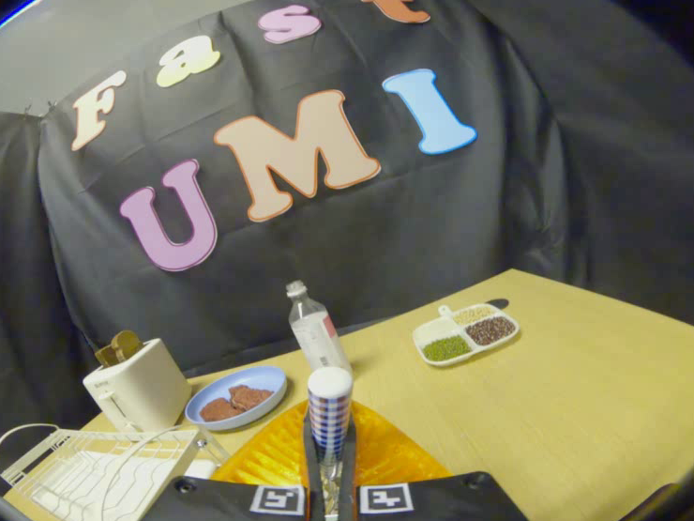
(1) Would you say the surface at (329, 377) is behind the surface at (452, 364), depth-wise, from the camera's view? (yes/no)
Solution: No.
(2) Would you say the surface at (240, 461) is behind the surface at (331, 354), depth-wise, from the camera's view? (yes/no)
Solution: No.
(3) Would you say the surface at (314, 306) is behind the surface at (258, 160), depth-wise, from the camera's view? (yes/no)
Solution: No.
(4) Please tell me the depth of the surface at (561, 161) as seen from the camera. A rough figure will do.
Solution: About 647 millimeters.
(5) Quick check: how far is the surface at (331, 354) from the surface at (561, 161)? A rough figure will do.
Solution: About 801 millimeters.
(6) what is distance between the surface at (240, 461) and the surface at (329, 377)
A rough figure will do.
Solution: About 47 millimeters.
